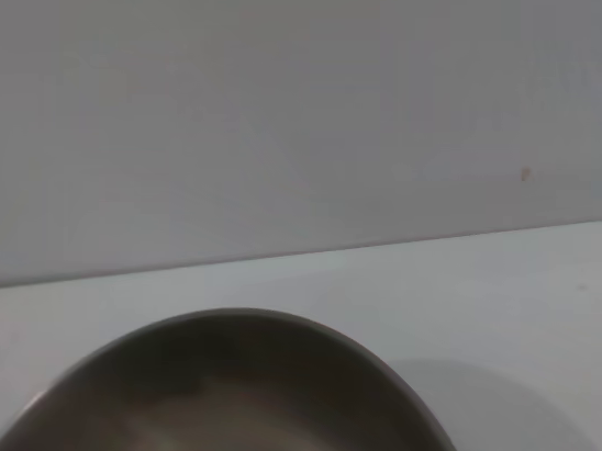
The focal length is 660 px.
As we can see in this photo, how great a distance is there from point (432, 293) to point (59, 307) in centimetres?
23.3

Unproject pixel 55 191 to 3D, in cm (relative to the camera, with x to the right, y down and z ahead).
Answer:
(-13.5, -1.9, 37.2)

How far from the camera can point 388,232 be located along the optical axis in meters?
0.356

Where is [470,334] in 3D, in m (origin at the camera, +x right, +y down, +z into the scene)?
(0.077, 0.049, 0.299)

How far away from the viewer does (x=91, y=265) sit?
41.8cm

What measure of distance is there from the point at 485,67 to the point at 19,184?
0.254m

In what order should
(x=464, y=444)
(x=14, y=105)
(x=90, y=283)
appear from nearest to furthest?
1. (x=464, y=444)
2. (x=14, y=105)
3. (x=90, y=283)

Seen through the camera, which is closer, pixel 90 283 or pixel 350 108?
pixel 350 108

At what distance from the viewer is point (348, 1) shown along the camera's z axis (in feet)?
0.876

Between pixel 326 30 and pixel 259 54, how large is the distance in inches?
1.27

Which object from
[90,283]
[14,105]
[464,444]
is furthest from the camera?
[90,283]

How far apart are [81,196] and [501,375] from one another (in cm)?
23.9

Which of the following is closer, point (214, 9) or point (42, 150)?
point (214, 9)

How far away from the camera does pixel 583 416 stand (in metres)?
0.253

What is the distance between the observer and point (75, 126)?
0.336 metres

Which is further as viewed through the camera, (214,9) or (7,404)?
(7,404)

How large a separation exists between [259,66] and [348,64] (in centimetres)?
4.0

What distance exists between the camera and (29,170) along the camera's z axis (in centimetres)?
36.3

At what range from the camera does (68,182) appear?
1.199ft

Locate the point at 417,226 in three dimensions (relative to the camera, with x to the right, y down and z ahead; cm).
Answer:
(6.2, 0.1, 34.9)

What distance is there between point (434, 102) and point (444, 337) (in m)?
0.106

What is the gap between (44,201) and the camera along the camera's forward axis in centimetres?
38.0

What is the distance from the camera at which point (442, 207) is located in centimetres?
33.7
